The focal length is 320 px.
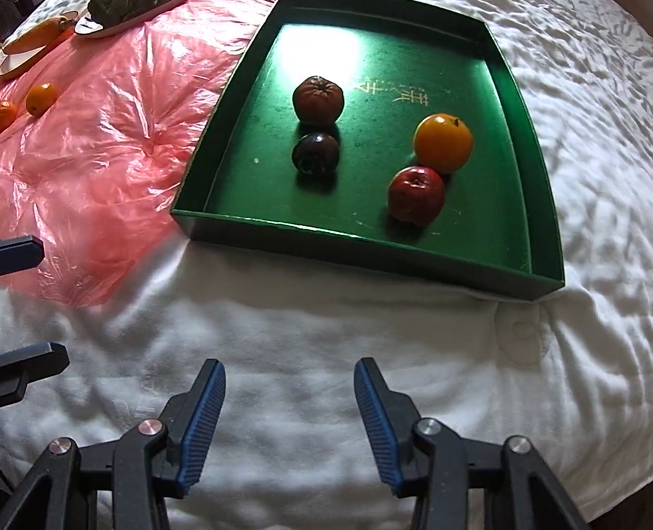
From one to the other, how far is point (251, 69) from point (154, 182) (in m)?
0.120

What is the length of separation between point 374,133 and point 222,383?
0.599 ft

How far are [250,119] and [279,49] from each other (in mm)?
98

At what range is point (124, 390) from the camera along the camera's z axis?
0.462ft

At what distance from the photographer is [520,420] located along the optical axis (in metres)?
0.145

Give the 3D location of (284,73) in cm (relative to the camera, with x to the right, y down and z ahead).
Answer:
(-2.9, -15.7, 22.6)

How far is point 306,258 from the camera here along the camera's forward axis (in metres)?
0.170

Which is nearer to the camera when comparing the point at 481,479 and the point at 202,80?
the point at 481,479

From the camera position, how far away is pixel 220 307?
15.5 centimetres

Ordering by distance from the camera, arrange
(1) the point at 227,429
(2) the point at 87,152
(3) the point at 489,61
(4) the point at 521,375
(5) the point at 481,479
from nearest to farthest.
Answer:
(5) the point at 481,479, (1) the point at 227,429, (4) the point at 521,375, (2) the point at 87,152, (3) the point at 489,61

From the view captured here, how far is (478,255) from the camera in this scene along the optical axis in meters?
0.182

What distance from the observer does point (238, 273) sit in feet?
0.539

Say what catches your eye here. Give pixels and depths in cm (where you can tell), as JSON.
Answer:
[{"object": "green tray", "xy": [215, 157], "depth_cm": 18.5}, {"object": "red apple", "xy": [416, 193], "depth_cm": 16.0}, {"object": "dark plum", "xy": [315, 153], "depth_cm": 17.6}, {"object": "dark red fruit", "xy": [318, 99], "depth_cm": 17.9}, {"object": "carrot", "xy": [34, 39]}, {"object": "pink plastic sheet", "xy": [90, 132], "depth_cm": 19.0}]

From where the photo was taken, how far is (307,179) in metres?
0.192

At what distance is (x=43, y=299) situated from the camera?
144mm

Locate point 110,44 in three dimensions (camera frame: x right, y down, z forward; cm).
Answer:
(-23.5, -26.3, 23.8)

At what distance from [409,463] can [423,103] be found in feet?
0.792

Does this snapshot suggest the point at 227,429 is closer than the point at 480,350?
Yes
